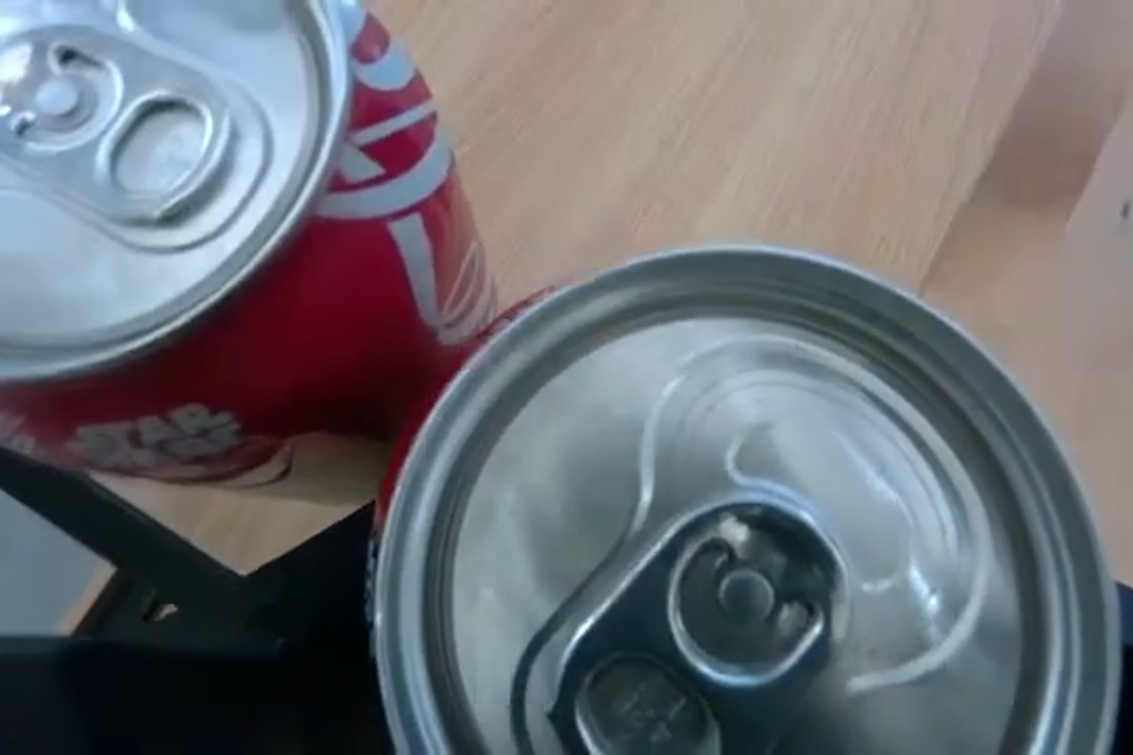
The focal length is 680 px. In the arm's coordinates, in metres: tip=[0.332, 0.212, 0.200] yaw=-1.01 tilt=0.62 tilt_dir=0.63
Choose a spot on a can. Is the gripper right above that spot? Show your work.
Can: at (739, 544)
Spot straight below the gripper: (629, 502)
Offset right in the image ≈ 0.008 m
Offset up in the image ≈ -0.008 m
Image right, in the arm's axes = (cos(yaw), sin(yaw)) = (cos(-1.01), sin(-1.01)) = (0.532, -0.847)
Image up, in the arm's axes = (-sin(yaw), cos(yaw)) = (0.847, 0.532)
Move = offset right · image right + offset up · image up = 0.008 · (0.532, -0.847) + (-0.008) · (0.847, 0.532) = (-0.003, -0.011) m
Goal = tip + move = (0.332, 0.212) + (-0.003, -0.011) = (0.329, 0.201) m
Length of the move = √((-0.003)² + (-0.011)²) = 0.011 m
Lined up (within 0.02 m)? 0.011 < 0.02, so yes
